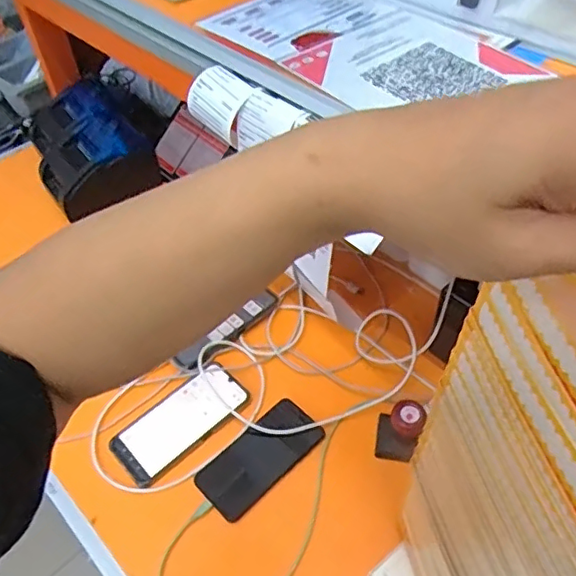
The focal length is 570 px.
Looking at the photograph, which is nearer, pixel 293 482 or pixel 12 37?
pixel 293 482

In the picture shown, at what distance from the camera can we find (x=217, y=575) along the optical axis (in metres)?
0.61

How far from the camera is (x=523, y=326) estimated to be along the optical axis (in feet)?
0.94

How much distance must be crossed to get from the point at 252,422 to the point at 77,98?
0.76 metres

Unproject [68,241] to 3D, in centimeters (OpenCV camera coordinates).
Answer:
(-11.3, -2.4, 29.6)

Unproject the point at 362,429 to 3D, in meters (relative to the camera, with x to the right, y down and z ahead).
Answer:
(0.090, 0.171, 0.691)

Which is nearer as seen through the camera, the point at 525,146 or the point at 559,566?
the point at 525,146

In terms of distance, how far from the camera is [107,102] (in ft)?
3.65

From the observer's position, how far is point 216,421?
0.72m

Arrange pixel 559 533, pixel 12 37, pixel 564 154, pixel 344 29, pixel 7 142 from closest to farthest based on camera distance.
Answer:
1. pixel 564 154
2. pixel 559 533
3. pixel 344 29
4. pixel 7 142
5. pixel 12 37

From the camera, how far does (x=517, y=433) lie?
0.31 m

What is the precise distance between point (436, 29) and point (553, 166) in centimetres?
61.8

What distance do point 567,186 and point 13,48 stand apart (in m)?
1.51

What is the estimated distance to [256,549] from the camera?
626 millimetres

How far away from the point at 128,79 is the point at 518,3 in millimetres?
734

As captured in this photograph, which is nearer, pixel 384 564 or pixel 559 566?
pixel 559 566

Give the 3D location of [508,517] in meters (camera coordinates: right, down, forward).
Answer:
(0.130, 0.135, 0.338)

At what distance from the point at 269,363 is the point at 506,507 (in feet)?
1.52

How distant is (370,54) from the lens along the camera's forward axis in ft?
2.21

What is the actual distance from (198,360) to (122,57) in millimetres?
729

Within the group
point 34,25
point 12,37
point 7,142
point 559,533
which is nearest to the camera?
point 559,533

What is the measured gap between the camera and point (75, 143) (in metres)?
1.01

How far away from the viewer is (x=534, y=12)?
27.52 inches
